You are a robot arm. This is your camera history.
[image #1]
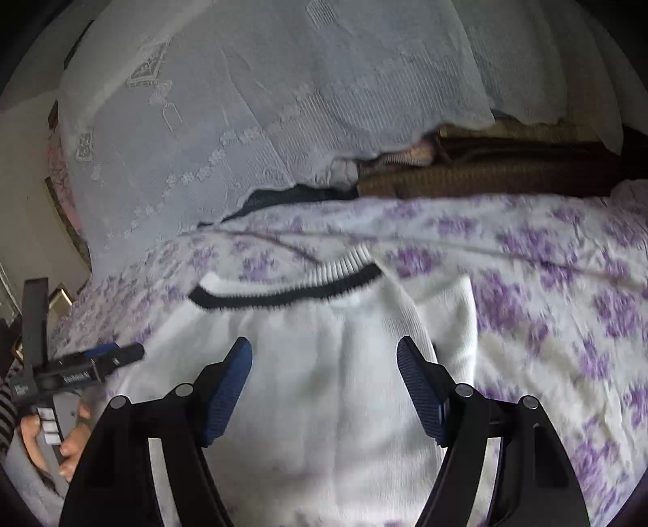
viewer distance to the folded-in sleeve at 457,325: 0.177 m
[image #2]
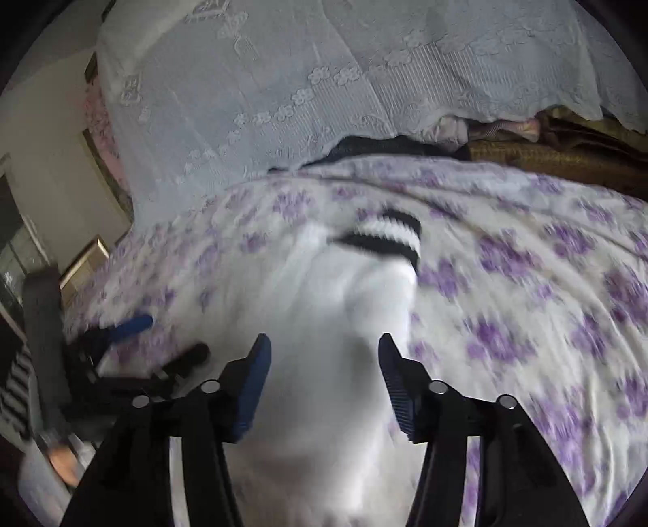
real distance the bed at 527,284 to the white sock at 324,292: 0.173 m
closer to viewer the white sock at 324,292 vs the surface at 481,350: The surface at 481,350
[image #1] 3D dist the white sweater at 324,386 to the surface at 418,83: 0.476 m
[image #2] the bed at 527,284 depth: 0.158 m
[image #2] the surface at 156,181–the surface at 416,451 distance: 0.980 m
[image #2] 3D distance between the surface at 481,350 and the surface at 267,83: 0.618 m
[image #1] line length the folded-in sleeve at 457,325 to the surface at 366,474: 0.130 m
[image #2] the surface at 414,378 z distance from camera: 0.084 m
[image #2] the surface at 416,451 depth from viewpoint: 0.114 m
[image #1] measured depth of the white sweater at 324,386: 0.177 m
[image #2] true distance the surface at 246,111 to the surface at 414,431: 0.666 m
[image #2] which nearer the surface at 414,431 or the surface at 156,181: The surface at 414,431
